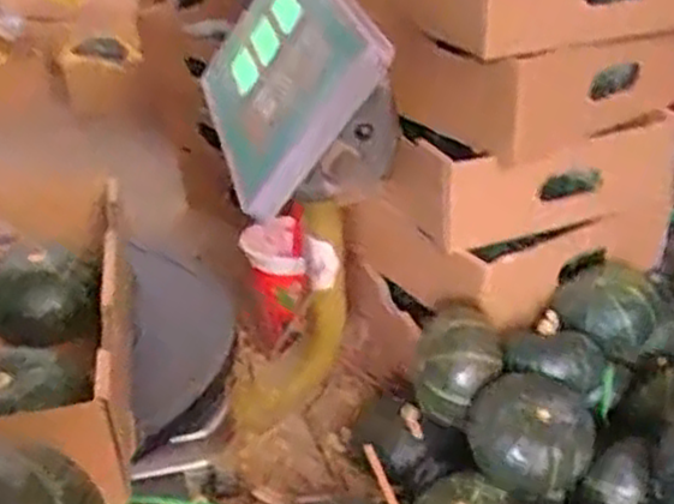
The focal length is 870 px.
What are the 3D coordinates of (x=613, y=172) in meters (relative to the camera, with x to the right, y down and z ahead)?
(0.269, -0.078, 0.840)

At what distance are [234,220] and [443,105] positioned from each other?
44.7cm

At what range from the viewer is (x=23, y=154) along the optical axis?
1642 mm

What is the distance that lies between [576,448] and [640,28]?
1.199 feet

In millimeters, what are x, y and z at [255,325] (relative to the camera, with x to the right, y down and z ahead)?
(-89, 85, 998)

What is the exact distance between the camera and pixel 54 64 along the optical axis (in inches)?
63.46

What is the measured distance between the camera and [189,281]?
2.869 ft

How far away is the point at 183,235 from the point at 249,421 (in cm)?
47.6

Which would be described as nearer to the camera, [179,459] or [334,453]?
[179,459]

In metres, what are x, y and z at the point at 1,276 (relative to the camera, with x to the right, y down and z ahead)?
(-0.264, 0.023, 0.746)

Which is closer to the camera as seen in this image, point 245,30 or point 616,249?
point 245,30

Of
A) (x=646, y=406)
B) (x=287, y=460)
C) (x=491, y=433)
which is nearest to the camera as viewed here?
(x=491, y=433)

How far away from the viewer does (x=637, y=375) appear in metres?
0.77

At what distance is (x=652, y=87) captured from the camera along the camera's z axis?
784mm

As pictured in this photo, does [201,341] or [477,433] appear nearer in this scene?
[477,433]

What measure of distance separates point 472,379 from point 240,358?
0.26 meters

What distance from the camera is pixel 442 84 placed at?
0.80 meters

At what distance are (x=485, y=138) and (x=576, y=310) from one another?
176mm

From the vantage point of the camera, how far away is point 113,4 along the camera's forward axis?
67.68 inches

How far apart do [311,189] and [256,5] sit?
0.20 m

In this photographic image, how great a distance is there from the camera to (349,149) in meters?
0.63

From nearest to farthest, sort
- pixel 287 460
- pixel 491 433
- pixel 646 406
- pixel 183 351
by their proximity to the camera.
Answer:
pixel 491 433, pixel 646 406, pixel 287 460, pixel 183 351

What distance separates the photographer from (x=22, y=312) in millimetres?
728
